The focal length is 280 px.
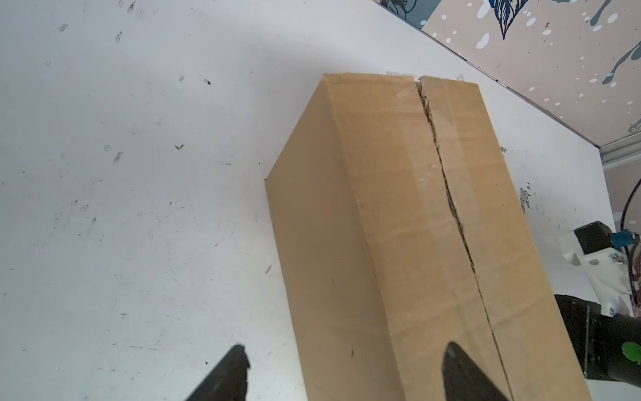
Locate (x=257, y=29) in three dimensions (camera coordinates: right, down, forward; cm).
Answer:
(-7.6, -19.5, 34.8)

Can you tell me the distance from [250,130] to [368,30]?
0.25m

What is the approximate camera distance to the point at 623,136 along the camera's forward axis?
0.60m

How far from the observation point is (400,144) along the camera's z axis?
159 millimetres

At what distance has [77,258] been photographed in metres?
0.23

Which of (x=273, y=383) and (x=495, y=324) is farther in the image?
(x=273, y=383)

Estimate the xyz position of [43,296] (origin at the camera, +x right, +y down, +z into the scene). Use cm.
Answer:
(-19.5, 6.3, 21.9)

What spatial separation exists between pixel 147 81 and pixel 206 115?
5.8cm

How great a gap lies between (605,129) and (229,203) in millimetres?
825

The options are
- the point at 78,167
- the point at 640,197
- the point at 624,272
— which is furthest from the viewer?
the point at 640,197

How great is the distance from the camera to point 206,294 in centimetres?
25.4

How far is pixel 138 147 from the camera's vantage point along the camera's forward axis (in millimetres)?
267

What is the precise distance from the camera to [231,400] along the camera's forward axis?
3.31 inches

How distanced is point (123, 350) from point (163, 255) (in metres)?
0.07

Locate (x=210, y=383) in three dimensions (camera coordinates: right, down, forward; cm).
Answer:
(-2.9, 4.5, 7.9)

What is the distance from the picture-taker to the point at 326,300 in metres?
0.19

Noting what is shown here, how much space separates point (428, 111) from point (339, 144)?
6.9 cm

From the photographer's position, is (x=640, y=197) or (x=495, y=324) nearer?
(x=495, y=324)

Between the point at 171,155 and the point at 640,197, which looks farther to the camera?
the point at 640,197

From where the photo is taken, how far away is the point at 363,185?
0.472 ft

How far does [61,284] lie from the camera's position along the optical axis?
8.83 inches

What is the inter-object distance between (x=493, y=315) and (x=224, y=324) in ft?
0.69

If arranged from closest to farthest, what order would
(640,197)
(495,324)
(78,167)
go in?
1. (495,324)
2. (78,167)
3. (640,197)
